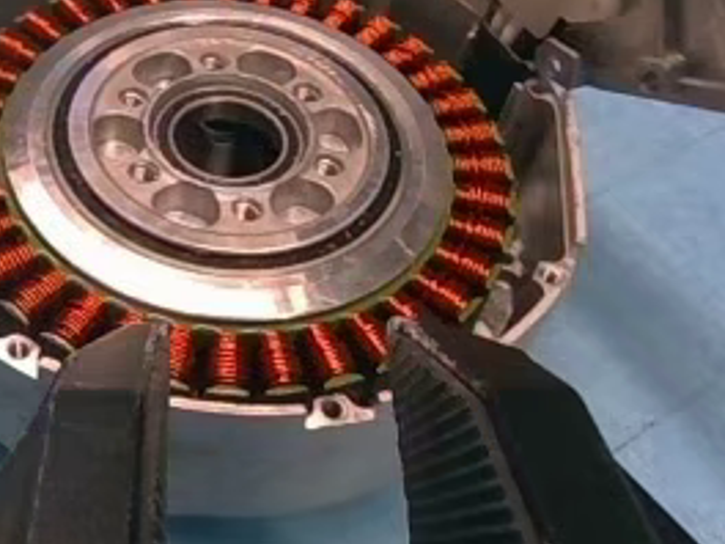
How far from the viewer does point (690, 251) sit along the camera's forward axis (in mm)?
192

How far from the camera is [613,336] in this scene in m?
0.178

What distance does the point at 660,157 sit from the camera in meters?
0.205

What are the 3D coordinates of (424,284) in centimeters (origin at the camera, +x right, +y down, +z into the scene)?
(0.7, 0.1, 14.2)

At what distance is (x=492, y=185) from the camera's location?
0.155m

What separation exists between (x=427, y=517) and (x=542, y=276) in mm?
54

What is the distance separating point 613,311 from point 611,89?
0.135ft

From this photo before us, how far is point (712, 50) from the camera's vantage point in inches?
5.48

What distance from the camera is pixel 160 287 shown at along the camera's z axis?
0.432ft

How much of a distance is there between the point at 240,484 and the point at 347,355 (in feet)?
0.067

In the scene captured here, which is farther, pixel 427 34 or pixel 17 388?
pixel 427 34

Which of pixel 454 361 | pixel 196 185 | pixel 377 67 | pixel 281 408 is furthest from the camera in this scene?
pixel 377 67

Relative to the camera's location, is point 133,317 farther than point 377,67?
No

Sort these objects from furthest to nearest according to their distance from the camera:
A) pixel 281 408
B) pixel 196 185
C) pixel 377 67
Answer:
pixel 377 67
pixel 196 185
pixel 281 408

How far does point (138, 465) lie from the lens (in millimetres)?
73

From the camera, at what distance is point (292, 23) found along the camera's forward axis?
0.546 ft

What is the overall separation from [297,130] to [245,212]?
0.017 meters

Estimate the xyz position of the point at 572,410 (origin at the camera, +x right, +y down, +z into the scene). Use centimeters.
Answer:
(1.5, 1.0, 8.4)

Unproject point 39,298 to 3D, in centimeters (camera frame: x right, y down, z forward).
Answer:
(-3.9, 0.3, 12.8)

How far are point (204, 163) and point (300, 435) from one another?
0.049m

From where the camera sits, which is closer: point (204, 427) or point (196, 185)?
point (204, 427)

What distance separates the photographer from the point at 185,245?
135 millimetres

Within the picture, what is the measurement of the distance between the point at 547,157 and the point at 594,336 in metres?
0.033
